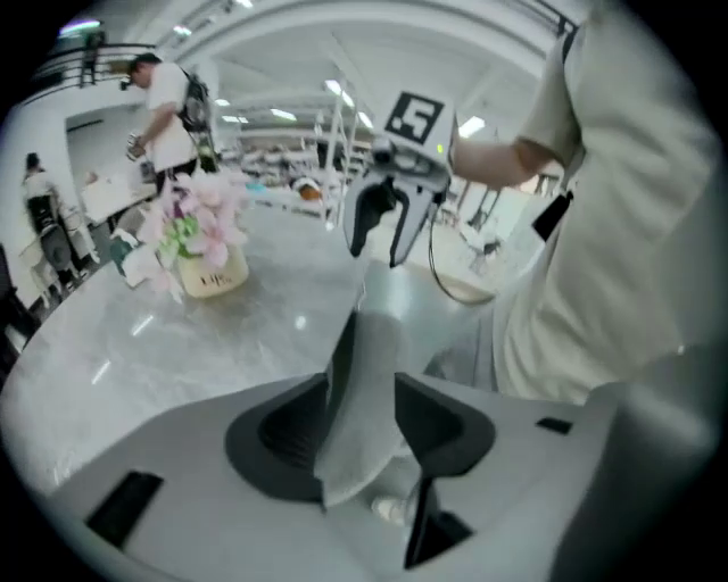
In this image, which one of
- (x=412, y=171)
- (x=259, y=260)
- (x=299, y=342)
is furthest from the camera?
(x=259, y=260)

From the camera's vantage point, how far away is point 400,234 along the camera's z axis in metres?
0.187

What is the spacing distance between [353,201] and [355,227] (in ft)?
0.116

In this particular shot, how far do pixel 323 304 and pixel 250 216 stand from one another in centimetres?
51.8

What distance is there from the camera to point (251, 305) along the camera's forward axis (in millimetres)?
266

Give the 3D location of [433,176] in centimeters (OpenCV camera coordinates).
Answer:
(8.2, -13.2, 16.7)

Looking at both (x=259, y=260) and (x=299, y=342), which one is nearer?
(x=299, y=342)

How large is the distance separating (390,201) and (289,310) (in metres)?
0.244

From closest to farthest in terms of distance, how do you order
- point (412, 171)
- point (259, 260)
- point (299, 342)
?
point (412, 171), point (299, 342), point (259, 260)

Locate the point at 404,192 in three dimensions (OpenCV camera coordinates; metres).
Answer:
(0.050, -0.118, 0.185)

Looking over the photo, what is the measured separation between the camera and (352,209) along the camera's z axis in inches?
8.42

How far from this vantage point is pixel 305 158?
1604 mm

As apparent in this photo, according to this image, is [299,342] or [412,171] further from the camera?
[299,342]

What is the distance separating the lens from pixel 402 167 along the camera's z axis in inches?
6.94

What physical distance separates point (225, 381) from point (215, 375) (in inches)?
0.69

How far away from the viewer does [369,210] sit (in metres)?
0.248

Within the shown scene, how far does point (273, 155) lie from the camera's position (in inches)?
62.42

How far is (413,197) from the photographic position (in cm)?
17.8

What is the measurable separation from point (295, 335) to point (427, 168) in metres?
0.284

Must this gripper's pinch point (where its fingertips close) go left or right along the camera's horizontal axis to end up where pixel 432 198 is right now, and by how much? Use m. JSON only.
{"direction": "right", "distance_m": 0.073}

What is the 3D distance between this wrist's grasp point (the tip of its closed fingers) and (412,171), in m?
0.211

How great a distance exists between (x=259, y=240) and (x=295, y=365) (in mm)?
382

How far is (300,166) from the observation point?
5.292ft

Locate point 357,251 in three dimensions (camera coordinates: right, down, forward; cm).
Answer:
(-0.7, -5.3, 22.8)

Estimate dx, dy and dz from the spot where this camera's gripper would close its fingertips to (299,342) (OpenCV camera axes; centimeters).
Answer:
(-10.2, 2.3, 13.0)
